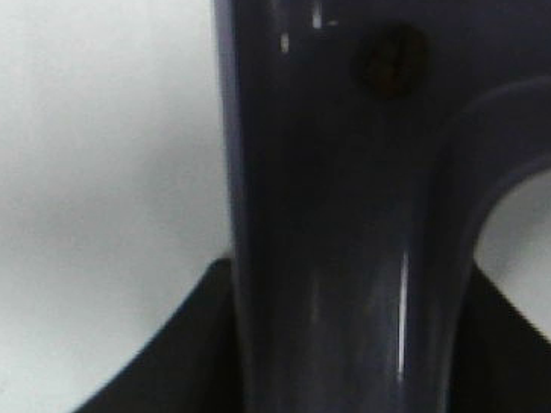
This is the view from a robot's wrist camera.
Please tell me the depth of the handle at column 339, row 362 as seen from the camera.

I'd say 126 mm.

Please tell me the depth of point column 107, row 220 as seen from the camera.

I'd say 126 mm.

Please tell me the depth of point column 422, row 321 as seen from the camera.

I'd say 124 mm.

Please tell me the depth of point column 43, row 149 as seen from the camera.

I'd say 121 mm.

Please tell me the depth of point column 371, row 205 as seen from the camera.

I'd say 117 mm.

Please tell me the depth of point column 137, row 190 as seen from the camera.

I'd say 123 mm.

